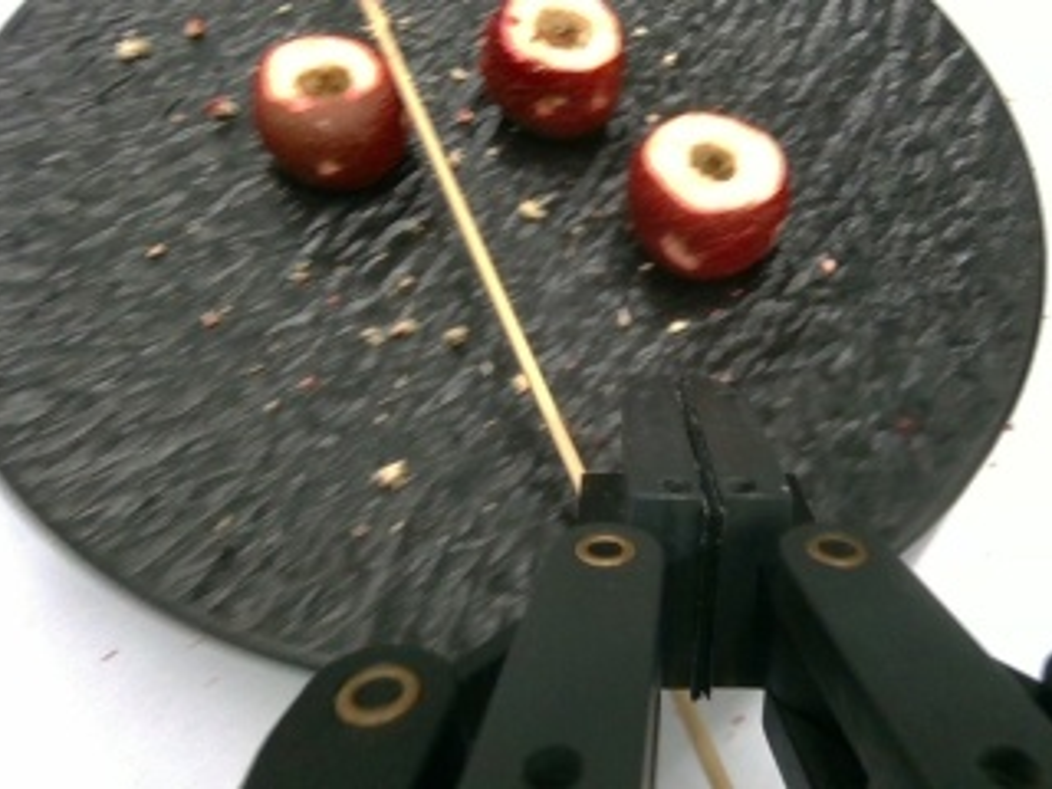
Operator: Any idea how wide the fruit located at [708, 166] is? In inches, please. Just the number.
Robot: 1.1
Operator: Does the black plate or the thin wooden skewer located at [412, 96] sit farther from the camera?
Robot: thin wooden skewer
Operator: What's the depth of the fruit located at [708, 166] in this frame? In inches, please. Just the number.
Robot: 5.4
